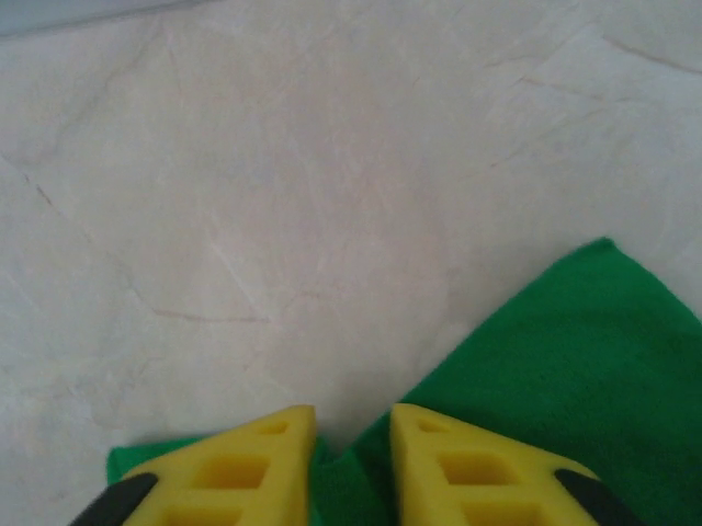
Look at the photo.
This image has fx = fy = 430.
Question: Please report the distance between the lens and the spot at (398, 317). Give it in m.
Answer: Approximately 0.098 m

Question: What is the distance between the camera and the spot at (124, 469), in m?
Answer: Approximately 0.116 m

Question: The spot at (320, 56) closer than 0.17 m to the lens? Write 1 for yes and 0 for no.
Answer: 1

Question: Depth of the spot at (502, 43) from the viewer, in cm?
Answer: Approximately 9.4 cm

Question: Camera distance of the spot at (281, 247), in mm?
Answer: Approximately 109 mm

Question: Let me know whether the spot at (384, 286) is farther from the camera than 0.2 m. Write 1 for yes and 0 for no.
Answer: 0

